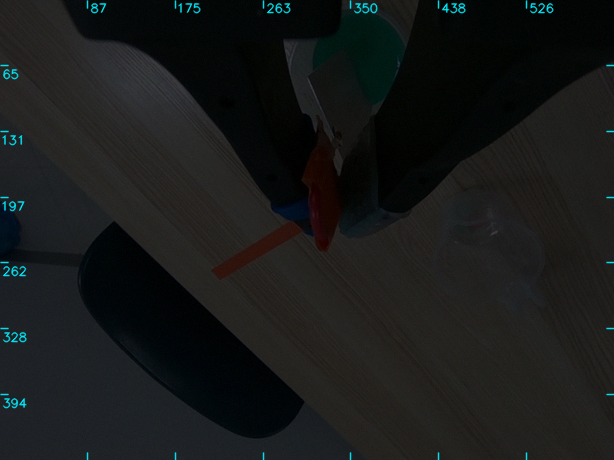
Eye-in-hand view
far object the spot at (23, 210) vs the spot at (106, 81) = spot at (23, 210)
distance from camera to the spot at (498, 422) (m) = 0.570
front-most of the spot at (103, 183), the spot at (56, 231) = spot at (103, 183)
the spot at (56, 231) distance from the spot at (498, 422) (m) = 1.667
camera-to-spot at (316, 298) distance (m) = 0.517
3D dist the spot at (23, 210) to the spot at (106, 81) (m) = 1.442
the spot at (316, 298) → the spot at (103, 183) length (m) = 0.320
